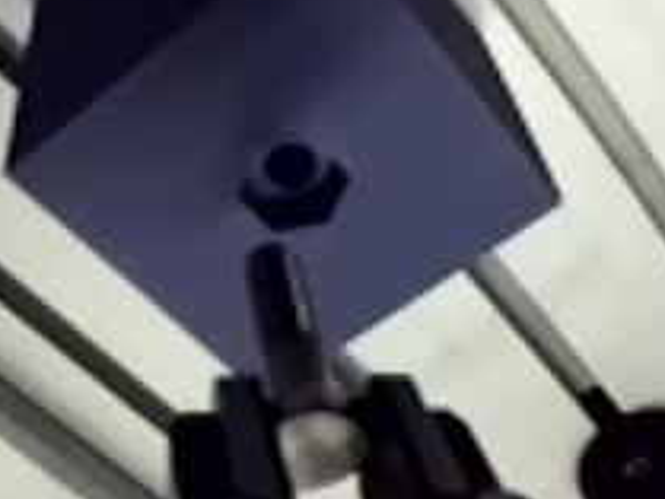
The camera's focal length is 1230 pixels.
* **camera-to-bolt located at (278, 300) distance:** 7.5 inches
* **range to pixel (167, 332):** 13.0 inches
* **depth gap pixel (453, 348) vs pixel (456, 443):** 7.1 inches
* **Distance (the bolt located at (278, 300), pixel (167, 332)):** 5.6 inches
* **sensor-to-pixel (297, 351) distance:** 7.2 inches
